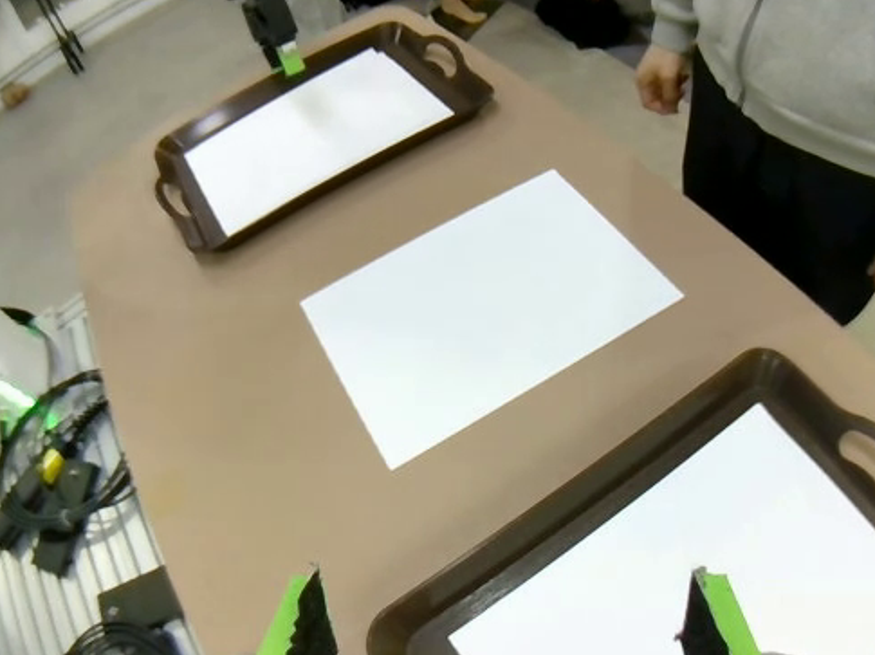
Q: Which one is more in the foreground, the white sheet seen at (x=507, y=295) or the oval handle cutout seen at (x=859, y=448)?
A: the oval handle cutout
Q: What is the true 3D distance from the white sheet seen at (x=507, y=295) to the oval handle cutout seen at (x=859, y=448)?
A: 329 millimetres
